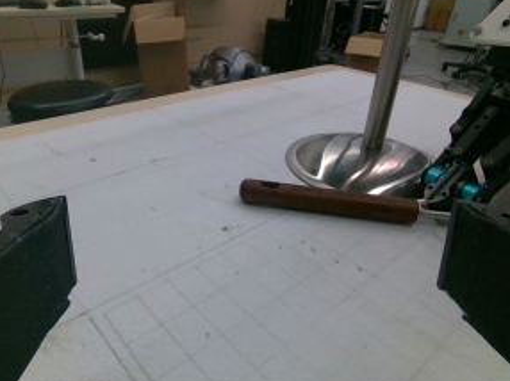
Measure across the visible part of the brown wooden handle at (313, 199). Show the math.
True size ≈ 13.1 cm
Edge pixels: (239, 190), (418, 213)
Size in pixels = √((418 − 239)² + (213 − 190)²) = 180 px
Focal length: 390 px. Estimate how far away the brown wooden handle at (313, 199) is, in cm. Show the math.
Distance from the camera = focal length × true size ÷ size in pixels = 390 × 13.1 ÷ 180 = 28.4 cm
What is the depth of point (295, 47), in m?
2.631
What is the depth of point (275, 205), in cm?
29.6
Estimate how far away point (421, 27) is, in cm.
366.9
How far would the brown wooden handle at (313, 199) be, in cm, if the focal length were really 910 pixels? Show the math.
Distance from the camera = focal length × true size ÷ size in pixels = 910 × 13.1 ÷ 180 = 66.2 cm
